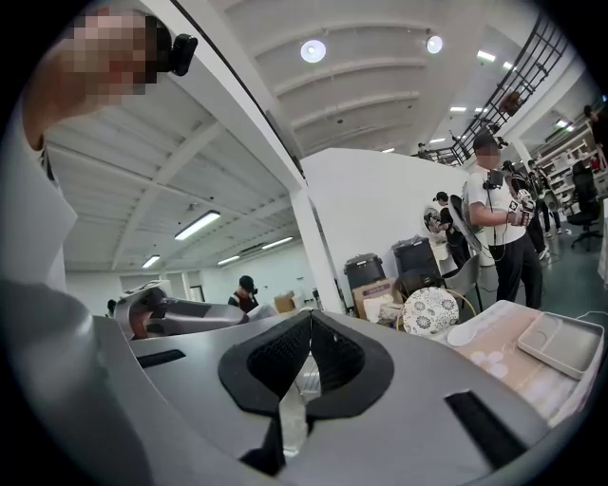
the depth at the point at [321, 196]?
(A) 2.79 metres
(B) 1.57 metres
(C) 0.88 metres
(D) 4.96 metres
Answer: A
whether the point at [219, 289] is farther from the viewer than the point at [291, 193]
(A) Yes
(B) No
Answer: A
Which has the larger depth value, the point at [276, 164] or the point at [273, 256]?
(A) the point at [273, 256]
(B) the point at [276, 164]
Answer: A
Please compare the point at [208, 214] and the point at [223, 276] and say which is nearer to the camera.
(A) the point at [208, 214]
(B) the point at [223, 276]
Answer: A
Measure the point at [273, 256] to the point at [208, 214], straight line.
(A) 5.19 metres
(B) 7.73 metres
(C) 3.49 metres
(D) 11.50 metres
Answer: C
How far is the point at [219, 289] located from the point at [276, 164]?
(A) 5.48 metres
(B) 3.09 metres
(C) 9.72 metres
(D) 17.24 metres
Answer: A
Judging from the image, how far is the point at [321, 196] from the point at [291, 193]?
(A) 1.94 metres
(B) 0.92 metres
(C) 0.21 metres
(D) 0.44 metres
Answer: B
